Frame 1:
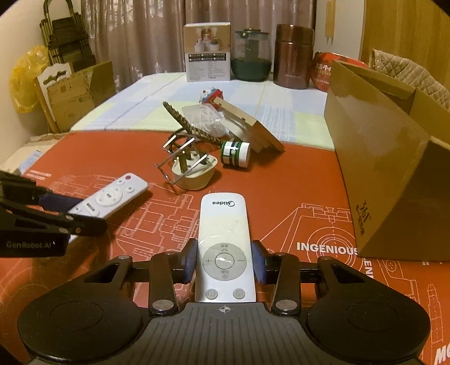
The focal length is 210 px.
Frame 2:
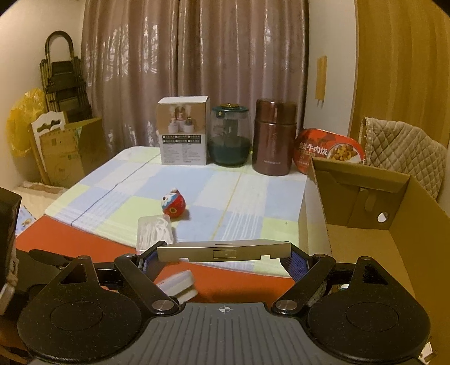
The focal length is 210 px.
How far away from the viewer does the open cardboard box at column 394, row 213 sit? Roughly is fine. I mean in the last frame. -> 318 millimetres
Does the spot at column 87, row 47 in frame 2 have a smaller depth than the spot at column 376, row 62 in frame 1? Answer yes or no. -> No
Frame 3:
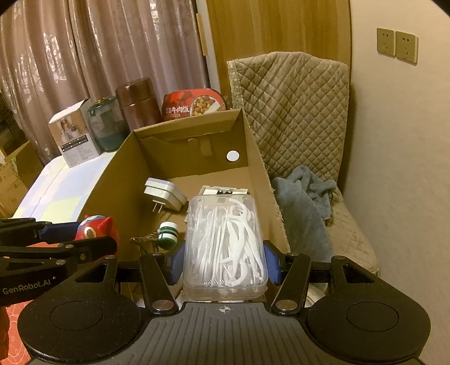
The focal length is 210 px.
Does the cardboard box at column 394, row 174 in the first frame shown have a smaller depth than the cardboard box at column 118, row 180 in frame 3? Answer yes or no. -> Yes
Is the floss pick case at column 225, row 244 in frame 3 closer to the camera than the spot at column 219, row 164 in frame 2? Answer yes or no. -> Yes
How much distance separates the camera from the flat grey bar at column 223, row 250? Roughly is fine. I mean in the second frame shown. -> 118 millimetres
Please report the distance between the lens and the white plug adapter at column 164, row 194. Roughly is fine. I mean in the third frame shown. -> 329 millimetres
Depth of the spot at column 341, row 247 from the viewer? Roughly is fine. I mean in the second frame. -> 314 millimetres
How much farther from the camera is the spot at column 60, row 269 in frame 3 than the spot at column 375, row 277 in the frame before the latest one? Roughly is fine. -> 25 millimetres
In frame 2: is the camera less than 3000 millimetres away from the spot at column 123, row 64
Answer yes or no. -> Yes
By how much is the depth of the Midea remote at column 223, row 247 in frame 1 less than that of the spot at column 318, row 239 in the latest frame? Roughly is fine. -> 425 millimetres
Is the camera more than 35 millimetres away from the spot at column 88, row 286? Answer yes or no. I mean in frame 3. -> Yes
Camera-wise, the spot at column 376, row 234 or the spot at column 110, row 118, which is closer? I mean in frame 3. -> The spot at column 110, row 118
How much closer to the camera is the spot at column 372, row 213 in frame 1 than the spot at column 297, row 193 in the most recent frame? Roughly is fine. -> 435 millimetres
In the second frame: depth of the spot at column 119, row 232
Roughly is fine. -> 349 millimetres
